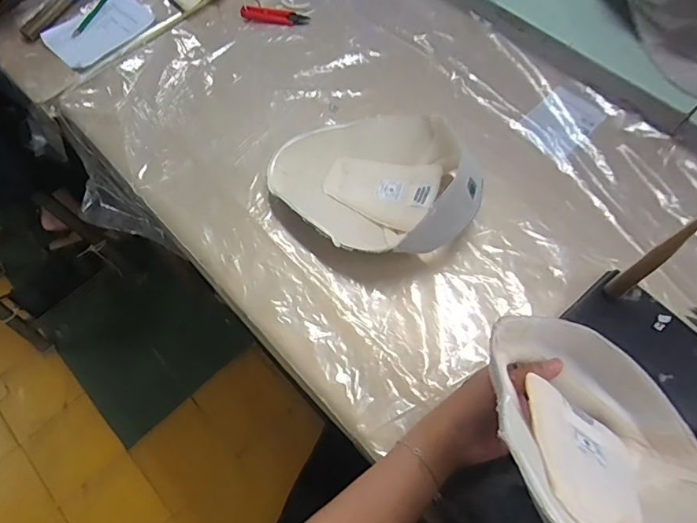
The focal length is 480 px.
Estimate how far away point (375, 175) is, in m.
0.518
